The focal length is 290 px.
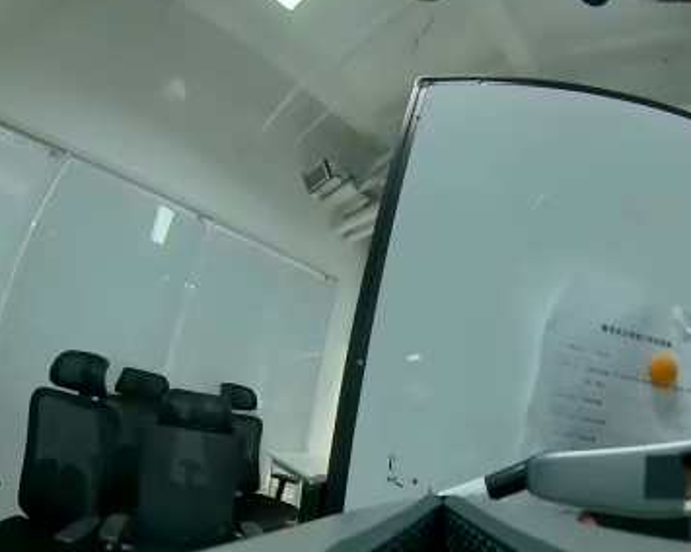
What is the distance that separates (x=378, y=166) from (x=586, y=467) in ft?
9.019

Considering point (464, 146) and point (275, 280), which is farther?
point (275, 280)

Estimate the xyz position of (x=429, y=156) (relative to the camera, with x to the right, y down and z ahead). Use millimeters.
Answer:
(96, -153, 359)

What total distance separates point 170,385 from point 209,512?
3.152 feet

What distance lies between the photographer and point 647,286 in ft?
0.615

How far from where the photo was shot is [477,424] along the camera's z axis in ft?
0.663

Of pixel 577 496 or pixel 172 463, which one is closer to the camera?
pixel 577 496

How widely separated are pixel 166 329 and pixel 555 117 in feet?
7.424

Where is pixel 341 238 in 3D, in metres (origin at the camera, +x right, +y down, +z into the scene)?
(-0.040, -0.353, 2.853)

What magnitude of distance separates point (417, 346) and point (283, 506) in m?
1.928

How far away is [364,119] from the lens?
2.673 m

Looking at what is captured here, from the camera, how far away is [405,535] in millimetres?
65

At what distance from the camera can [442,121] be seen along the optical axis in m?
0.384

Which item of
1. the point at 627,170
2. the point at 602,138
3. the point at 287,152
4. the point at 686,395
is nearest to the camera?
the point at 686,395

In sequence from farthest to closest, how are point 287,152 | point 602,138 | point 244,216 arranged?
point 287,152
point 244,216
point 602,138

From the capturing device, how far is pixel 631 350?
0.170 metres

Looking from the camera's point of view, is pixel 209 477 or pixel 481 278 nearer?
pixel 481 278

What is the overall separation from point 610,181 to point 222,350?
2302 mm

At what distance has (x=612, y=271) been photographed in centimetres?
20.9

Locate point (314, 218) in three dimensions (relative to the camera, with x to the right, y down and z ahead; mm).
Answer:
(-279, -507, 2739)

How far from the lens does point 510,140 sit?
1.073ft

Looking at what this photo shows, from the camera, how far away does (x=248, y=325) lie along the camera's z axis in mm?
2265

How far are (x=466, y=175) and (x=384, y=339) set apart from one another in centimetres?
21.1
